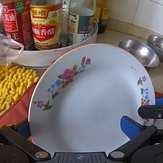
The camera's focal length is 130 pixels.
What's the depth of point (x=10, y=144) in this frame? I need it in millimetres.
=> 71 mm
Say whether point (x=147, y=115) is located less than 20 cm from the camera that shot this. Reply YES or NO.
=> YES
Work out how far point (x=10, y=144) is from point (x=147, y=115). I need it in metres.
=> 0.158 m
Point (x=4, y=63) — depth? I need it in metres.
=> 0.233 m
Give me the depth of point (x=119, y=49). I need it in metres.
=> 0.142 m
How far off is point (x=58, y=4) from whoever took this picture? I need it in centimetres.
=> 20.2 cm
